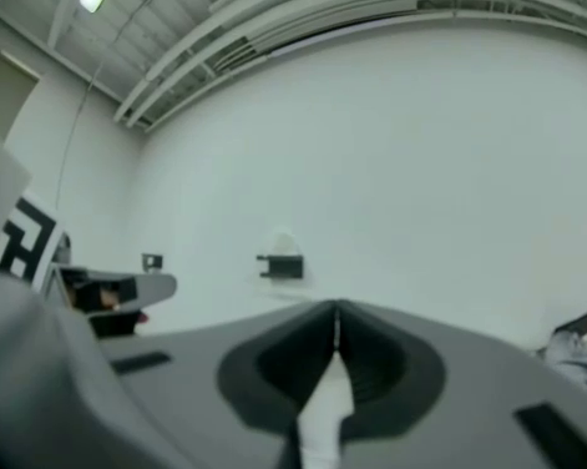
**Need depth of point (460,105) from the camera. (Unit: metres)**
0.489 metres

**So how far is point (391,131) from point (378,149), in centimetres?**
10.6 centimetres

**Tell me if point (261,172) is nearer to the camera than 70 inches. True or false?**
true

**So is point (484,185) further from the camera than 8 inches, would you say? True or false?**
true

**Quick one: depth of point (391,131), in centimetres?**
63.9 centimetres

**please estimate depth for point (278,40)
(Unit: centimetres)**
96.7 centimetres

